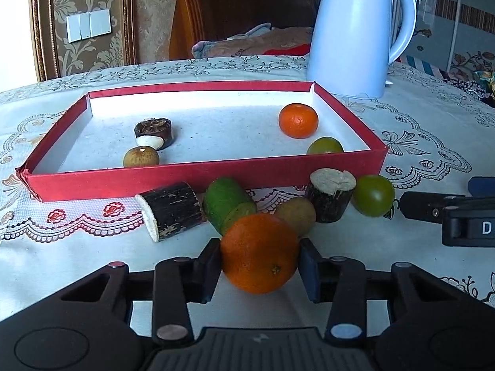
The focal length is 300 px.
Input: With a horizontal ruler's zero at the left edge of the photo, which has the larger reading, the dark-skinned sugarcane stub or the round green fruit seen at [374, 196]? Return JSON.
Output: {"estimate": "the round green fruit"}
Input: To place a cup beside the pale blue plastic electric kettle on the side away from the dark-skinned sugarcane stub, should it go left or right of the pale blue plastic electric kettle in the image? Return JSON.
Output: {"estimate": "right"}
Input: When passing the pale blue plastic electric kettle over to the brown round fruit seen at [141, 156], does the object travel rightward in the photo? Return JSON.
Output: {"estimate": "no"}
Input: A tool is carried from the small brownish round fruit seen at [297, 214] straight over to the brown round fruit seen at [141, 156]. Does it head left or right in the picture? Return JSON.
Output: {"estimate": "left"}
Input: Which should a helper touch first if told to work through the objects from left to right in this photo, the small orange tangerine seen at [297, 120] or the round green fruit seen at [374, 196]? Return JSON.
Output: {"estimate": "the small orange tangerine"}
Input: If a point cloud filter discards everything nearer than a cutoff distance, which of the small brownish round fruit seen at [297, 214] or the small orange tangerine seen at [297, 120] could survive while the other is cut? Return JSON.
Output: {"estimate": "the small orange tangerine"}
